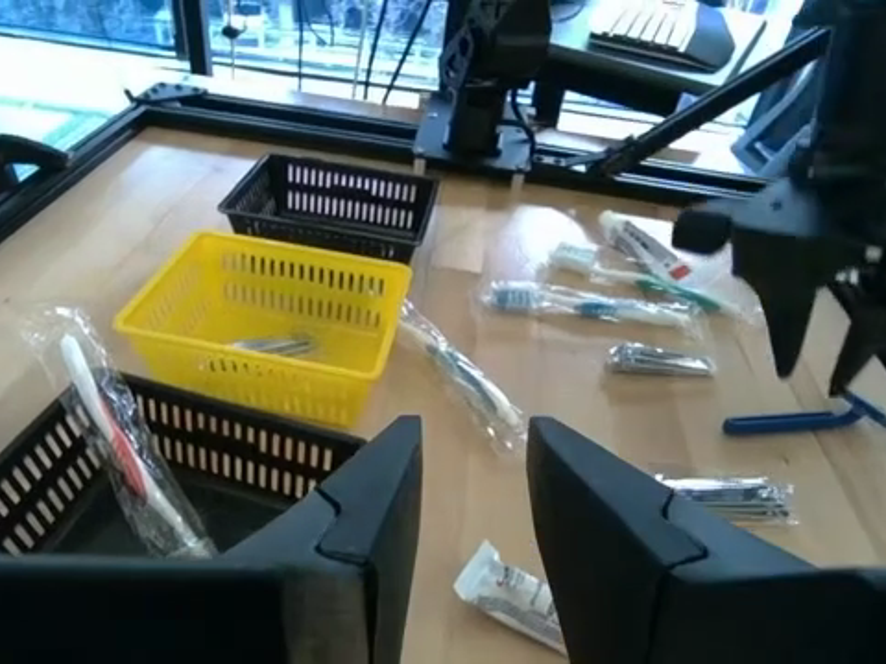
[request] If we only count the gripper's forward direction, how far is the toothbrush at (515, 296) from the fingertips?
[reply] Around 0.363 m to go.
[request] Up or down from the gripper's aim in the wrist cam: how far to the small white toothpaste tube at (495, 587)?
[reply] Just 0.147 m down.
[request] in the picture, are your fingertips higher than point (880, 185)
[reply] No.
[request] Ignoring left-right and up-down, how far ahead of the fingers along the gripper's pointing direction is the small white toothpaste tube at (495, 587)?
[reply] About 0.123 m, forward only.
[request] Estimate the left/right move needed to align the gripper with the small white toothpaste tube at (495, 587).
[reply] 0.026 m to the right or so.
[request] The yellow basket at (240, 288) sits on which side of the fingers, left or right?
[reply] Left!
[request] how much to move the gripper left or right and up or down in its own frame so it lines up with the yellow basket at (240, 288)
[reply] It's 0.136 m to the left and 0.056 m down.
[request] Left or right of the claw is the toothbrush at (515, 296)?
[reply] Looks like right.
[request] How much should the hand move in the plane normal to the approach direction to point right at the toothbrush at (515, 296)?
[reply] To center the toothbrush at (515, 296) on the tool axis, the gripper moves 0.067 m to the right and 0.076 m down.
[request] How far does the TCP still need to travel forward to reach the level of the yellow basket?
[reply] 0.313 m or so.
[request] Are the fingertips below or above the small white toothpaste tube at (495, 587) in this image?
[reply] The fingertips appear above the small white toothpaste tube at (495, 587) in the image.
